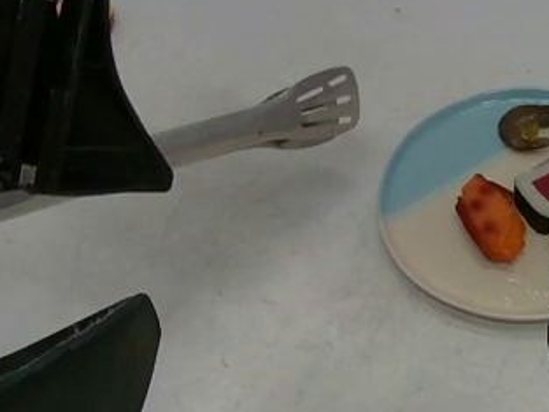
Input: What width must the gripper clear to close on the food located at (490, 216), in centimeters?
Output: I'd say 3.6 cm.
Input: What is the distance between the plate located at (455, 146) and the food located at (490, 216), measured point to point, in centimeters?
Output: My estimate is 9.2 cm.
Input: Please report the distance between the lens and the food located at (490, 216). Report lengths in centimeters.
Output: Around 46.7 cm.
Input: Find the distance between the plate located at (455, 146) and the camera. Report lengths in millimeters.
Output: Depth: 538 mm.
